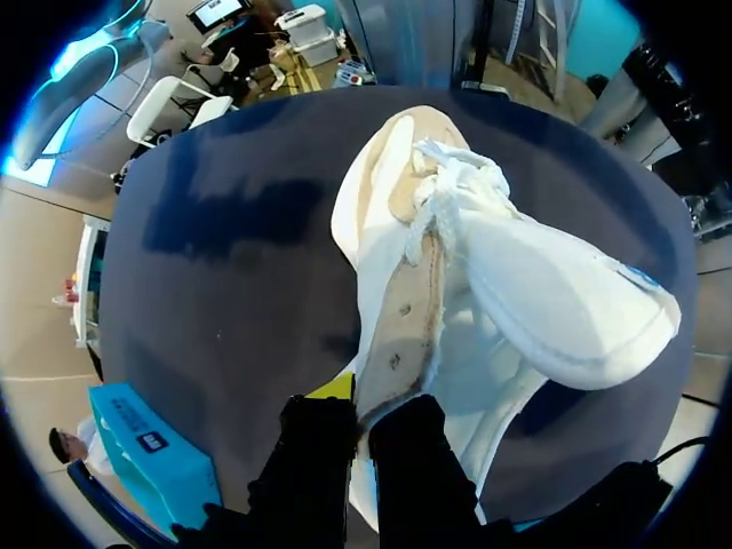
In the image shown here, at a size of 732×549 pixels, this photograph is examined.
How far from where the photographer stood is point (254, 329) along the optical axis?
27.6 centimetres

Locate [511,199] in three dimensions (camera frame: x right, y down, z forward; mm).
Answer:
(169, -92, 229)

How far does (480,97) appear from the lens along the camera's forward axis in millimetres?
245

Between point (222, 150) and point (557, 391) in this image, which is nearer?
point (557, 391)

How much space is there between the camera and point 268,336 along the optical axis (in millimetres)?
271

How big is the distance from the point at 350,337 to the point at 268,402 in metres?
0.143

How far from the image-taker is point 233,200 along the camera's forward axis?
0.304 m

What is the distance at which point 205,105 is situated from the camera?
906 millimetres

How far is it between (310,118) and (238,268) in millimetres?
239

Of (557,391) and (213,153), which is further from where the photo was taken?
(213,153)

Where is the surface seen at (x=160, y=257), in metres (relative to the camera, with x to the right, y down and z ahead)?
(-0.384, -0.042, 0.336)

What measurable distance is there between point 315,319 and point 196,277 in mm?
214

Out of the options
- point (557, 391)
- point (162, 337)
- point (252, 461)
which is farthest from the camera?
point (162, 337)

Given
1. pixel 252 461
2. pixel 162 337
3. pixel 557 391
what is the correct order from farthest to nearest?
1. pixel 162 337
2. pixel 252 461
3. pixel 557 391

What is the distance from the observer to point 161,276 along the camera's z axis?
1.082 feet

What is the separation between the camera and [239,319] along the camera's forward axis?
28.2 centimetres

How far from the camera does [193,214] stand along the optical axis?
1.061ft

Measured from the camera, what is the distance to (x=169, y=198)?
1.147 feet

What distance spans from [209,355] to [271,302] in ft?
0.465

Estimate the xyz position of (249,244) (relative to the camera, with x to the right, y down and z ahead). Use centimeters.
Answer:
(-14.9, -4.7, 28.9)

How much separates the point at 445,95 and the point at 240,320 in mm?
419

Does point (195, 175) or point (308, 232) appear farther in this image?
point (195, 175)

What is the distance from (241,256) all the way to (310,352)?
0.506 feet
